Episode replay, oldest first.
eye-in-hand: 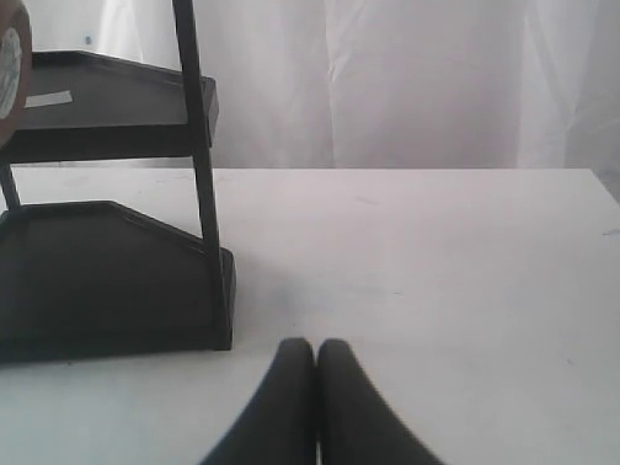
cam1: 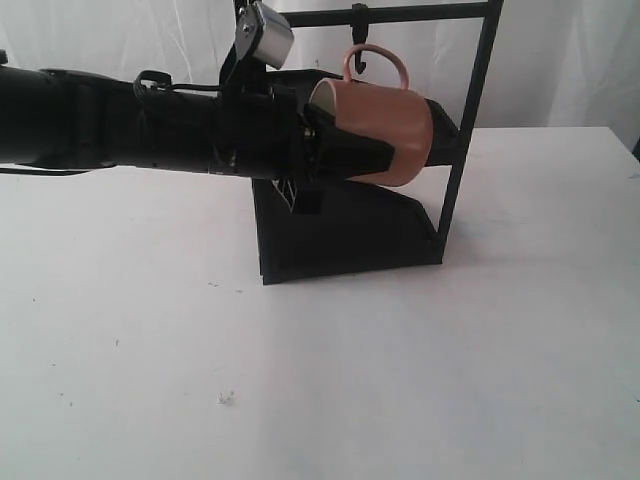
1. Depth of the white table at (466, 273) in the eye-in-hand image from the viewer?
Approximately 0.537 m.
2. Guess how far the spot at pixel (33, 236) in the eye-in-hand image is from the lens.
Around 0.577 m.
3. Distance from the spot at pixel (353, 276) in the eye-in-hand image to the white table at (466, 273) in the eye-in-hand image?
That's roughly 0.100 m.
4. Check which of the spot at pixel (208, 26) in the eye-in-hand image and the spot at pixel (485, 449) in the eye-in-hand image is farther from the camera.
That would be the spot at pixel (208, 26) in the eye-in-hand image.
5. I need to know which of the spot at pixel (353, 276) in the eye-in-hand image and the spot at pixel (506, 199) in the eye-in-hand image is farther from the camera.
The spot at pixel (506, 199) in the eye-in-hand image is more distant.
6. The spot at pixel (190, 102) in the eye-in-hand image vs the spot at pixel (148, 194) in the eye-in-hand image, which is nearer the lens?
the spot at pixel (190, 102) in the eye-in-hand image
